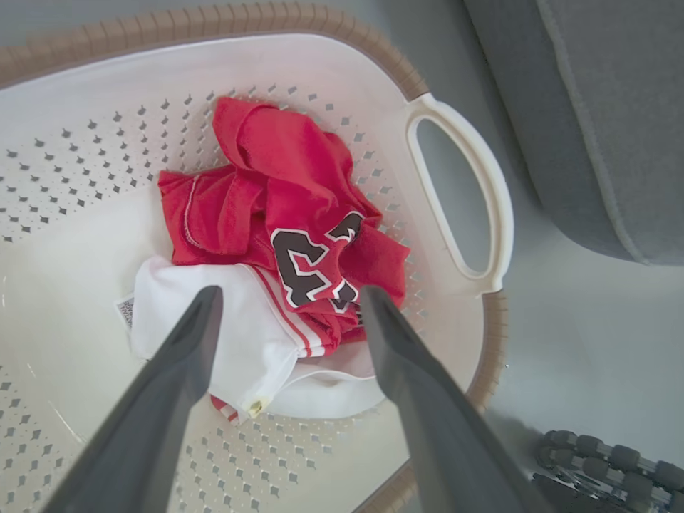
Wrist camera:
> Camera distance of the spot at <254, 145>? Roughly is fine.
17 centimetres
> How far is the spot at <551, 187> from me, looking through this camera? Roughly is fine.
37 centimetres
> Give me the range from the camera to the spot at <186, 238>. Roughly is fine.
22 centimetres
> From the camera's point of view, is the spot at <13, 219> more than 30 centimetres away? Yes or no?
No
